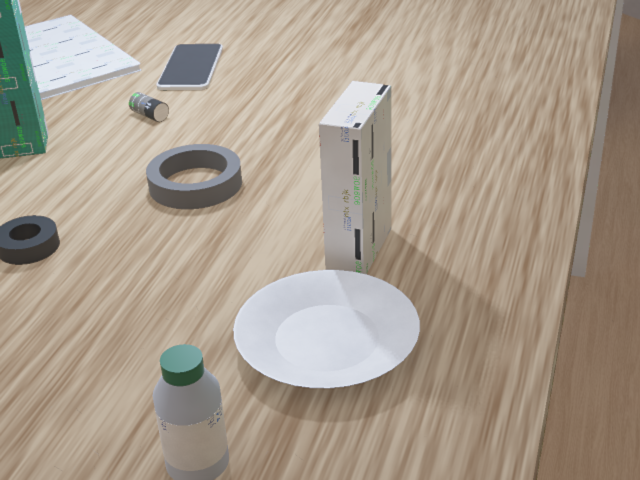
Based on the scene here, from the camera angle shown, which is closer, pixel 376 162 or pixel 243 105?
pixel 376 162

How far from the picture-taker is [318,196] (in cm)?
104.1

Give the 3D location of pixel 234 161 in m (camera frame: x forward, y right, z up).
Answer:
(1.065, -0.095, 0.088)

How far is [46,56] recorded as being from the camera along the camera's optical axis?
4.509 ft

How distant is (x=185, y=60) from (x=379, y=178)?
21.43 inches

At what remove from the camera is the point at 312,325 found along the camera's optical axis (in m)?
0.849

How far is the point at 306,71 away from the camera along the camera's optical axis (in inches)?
51.96

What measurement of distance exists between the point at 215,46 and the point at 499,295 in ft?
2.243

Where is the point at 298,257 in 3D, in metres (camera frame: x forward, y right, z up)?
(0.946, -0.021, -0.017)

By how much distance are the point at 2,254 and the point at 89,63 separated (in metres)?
0.472

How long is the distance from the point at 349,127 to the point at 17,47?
0.459 m

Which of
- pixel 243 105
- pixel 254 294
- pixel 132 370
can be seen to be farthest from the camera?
pixel 243 105

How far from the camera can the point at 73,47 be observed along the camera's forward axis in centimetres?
139.9

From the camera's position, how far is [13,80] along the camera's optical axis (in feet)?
3.587

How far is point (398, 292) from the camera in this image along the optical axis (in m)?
0.861

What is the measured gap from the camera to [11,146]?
3.730 feet

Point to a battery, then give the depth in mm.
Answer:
(148, 107), 1197 mm

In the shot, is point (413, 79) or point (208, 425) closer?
point (208, 425)
